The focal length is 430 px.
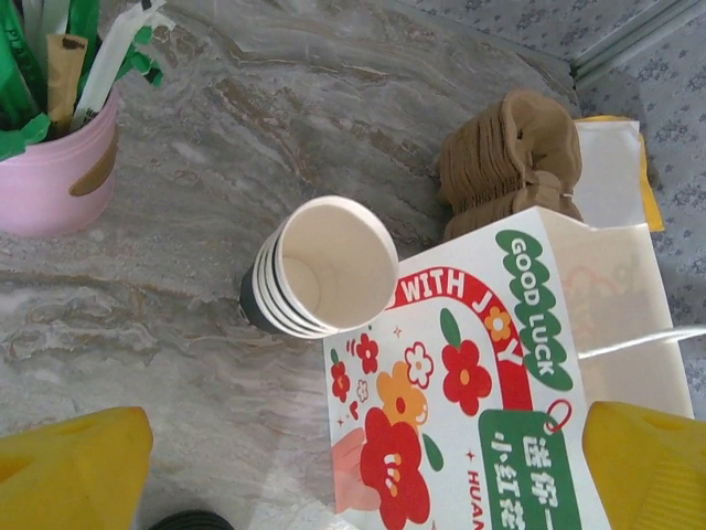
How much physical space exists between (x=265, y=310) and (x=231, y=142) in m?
0.213

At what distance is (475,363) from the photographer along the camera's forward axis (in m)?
0.265

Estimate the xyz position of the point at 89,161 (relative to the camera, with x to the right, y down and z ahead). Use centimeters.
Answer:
(-16.6, -6.4, 26.4)

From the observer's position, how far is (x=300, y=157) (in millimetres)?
473

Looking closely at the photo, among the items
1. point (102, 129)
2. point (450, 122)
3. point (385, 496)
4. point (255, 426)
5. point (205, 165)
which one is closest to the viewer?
point (102, 129)

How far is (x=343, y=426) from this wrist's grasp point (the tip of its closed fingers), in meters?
0.328

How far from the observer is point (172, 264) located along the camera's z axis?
38.4cm

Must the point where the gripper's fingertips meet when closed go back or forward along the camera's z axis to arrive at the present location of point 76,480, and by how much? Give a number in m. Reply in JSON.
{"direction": "back", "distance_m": 0.022}

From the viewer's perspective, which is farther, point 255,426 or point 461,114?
point 461,114

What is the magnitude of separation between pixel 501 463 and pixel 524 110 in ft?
1.235

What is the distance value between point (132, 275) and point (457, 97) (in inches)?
19.30

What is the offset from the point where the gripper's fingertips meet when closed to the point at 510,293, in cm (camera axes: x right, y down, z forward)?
(8.4, -2.0, 14.9)

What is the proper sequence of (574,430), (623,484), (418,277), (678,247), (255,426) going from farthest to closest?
(678,247), (255,426), (418,277), (574,430), (623,484)

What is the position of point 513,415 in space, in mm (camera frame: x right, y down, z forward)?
(87, 84, 242)

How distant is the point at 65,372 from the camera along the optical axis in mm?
329

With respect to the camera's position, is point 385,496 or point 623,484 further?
point 385,496

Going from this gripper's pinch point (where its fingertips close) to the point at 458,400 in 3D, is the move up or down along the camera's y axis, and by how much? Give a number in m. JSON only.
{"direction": "down", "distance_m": 0.051}

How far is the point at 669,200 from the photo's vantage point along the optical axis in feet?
2.407

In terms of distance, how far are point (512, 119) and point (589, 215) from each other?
10.94 inches

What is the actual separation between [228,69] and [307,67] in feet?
0.311

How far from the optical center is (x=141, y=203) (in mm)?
383

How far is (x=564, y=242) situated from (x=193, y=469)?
0.331 meters

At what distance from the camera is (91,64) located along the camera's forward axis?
0.225 m

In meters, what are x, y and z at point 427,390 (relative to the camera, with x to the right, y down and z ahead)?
(0.048, 0.087, 0.303)

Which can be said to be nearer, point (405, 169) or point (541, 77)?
point (405, 169)

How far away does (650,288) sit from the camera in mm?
260

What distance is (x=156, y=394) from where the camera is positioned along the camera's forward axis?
1.163 feet
